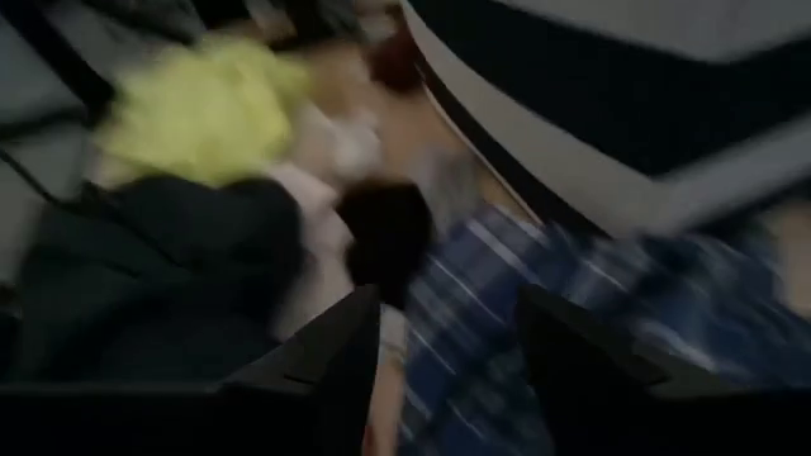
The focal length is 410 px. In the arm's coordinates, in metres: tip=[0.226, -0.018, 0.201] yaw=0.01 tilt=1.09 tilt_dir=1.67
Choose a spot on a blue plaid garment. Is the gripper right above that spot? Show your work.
Blue plaid garment: at (679, 290)
Spot straight below the gripper: (470, 428)
Offset right in the picture ≈ 0.101 m
Offset up in the picture ≈ 0.043 m
Picture right, in the arm's axes = (cos(yaw), sin(yaw)) = (cos(0.01), sin(0.01)) = (1.000, 0.010)
Picture up, in the arm's axes = (-sin(yaw), cos(yaw)) = (-0.010, 1.000)
Move = offset right × picture right + offset up × picture up = 0.101 × (1.000, 0.010) + 0.043 × (-0.010, 1.000) = (0.101, 0.044) m
Goal = tip + move = (0.226, -0.018) + (0.101, 0.044) = (0.327, 0.026) m
Length of the move = √(0.101² + 0.044²) = 0.110 m
Lined up (within 0.02 m)? 0.110 ≥ 0.02, so no
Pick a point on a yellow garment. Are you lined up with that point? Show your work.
Yellow garment: at (198, 127)
Spot straight below the gripper: (470, 428)
Offset right in the picture ≈ -0.258 m
Offset up in the picture ≈ 0.312 m
Picture right, in the arm's axes = (cos(yaw), sin(yaw)) = (cos(0.01), sin(0.01)) = (1.000, 0.010)
Picture up, in the arm's axes = (-sin(yaw), cos(yaw)) = (-0.010, 1.000)
Move = offset right × picture right + offset up × picture up = -0.258 × (1.000, 0.010) + 0.312 × (-0.010, 1.000) = (-0.261, 0.309) m
Goal = tip + move = (0.226, -0.018) + (-0.261, 0.309) = (-0.035, 0.291) m
Length of the move = √((-0.261)² + 0.309²) = 0.404 m
Lined up (within 0.02 m)? 0.404 ≥ 0.02, so no
